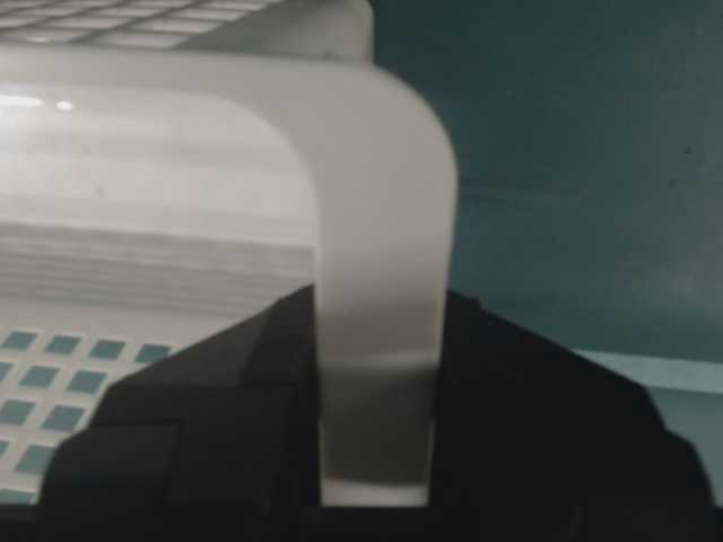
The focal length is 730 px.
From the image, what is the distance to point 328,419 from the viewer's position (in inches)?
4.65

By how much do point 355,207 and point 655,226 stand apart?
0.143 meters

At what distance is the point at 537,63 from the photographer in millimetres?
194

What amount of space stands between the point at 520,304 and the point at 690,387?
6.4 centimetres

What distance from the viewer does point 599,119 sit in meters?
0.199

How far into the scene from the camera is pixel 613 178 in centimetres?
20.7

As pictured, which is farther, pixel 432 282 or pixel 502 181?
pixel 502 181

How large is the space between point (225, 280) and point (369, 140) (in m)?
0.164

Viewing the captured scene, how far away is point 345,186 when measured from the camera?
0.319 ft

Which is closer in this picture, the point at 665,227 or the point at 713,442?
the point at 665,227

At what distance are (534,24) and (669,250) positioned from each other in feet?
0.256

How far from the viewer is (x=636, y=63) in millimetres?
190

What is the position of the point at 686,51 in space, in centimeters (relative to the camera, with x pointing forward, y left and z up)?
(18.7, -8.4, 5.9)

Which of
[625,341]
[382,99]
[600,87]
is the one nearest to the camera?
[382,99]

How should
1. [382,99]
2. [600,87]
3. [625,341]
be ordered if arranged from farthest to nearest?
[625,341]
[600,87]
[382,99]

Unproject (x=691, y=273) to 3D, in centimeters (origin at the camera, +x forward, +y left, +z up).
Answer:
(21.9, -10.0, 0.2)

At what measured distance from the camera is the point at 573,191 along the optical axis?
0.691ft

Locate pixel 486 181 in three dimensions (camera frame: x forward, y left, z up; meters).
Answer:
(0.213, -0.037, 0.029)

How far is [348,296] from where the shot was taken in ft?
0.348

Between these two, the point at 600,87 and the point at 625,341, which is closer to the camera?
the point at 600,87

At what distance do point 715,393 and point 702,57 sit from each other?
4.39 inches

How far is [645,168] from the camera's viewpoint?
0.204 metres

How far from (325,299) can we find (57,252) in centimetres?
17.7
